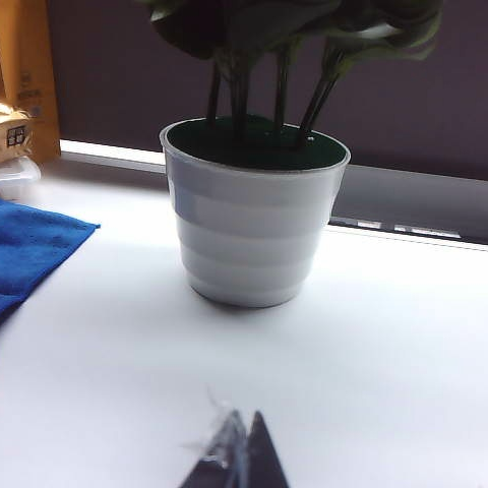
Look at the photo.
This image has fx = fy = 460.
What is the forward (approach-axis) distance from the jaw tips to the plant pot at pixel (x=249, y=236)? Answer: 24.9 centimetres
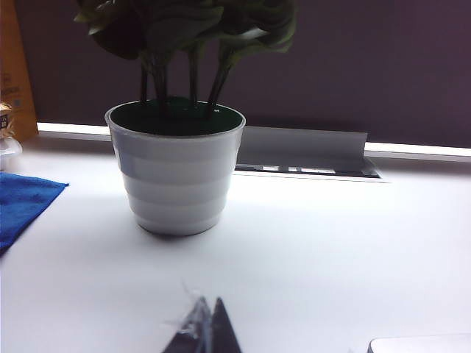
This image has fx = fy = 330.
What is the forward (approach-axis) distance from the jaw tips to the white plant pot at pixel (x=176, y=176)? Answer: 24.1 centimetres
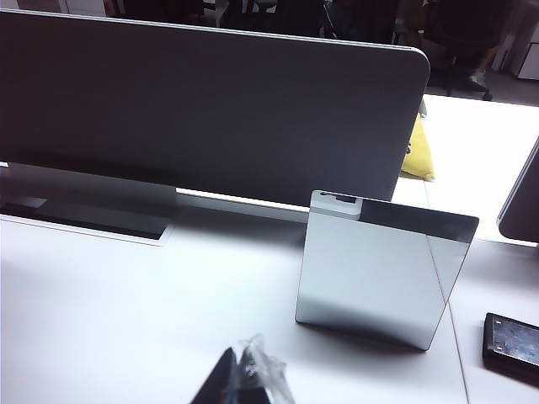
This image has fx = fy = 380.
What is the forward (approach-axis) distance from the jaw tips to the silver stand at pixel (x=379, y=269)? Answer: 32.6 centimetres
